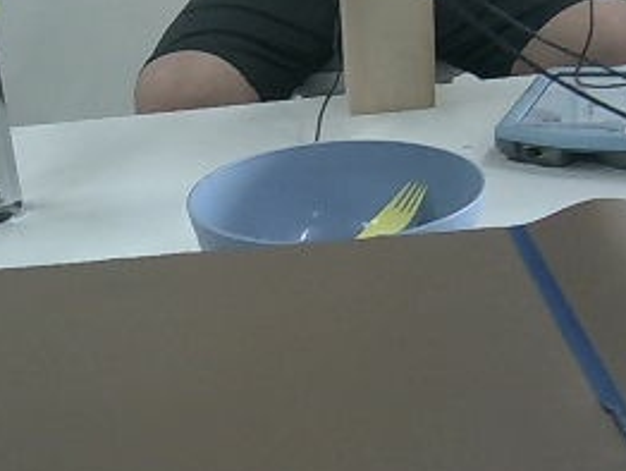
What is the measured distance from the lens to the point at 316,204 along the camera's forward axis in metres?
0.817

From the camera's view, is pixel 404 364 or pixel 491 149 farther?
pixel 491 149

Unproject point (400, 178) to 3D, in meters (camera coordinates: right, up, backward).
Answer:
(0.062, 0.041, -0.813)

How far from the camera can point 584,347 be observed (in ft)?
1.679

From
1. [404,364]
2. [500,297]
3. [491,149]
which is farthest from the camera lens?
[491,149]

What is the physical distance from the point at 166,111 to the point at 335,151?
54.9cm

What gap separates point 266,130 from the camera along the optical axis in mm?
1204

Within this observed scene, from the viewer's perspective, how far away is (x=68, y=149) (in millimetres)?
1199

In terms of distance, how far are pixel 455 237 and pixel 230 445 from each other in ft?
0.739

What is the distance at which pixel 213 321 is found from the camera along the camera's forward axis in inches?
22.11

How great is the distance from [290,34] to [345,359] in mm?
1020

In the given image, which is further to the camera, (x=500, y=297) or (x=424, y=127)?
(x=424, y=127)

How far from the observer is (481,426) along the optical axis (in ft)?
1.510

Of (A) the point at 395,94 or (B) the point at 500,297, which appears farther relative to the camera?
(A) the point at 395,94

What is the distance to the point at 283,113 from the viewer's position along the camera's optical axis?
125.7 centimetres

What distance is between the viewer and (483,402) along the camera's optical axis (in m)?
0.475

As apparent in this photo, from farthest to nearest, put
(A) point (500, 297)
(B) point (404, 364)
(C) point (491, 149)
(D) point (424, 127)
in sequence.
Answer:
(D) point (424, 127), (C) point (491, 149), (A) point (500, 297), (B) point (404, 364)

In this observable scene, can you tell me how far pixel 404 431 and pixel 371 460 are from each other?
2.5 centimetres

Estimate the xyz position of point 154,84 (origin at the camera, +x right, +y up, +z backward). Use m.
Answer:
(-0.195, 0.185, -1.352)

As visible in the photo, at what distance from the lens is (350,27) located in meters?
1.196

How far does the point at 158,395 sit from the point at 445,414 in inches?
5.00

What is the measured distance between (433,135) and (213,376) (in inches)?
26.26

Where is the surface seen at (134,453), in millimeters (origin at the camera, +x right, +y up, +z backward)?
(-74, -90, -456)
